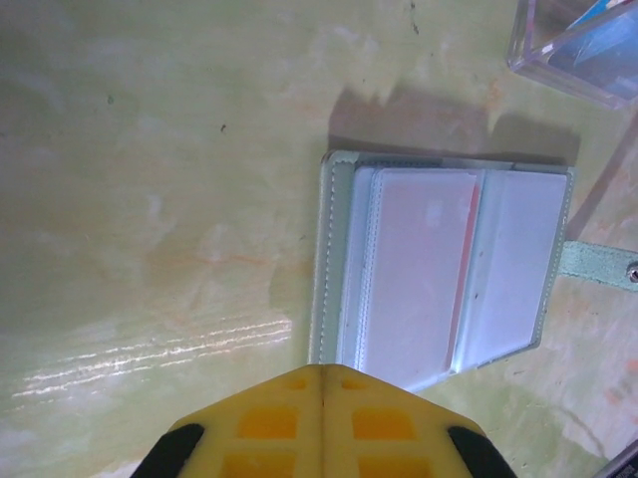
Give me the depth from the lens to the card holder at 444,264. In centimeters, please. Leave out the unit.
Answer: 15.9
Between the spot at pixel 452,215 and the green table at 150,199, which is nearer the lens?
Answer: green table at 150,199
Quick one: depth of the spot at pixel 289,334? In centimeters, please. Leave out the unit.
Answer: 13.8
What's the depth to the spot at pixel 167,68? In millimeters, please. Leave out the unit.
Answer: 99
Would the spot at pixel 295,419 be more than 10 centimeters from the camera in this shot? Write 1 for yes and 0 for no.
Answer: 0
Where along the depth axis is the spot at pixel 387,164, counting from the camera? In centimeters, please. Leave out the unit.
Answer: 13.6
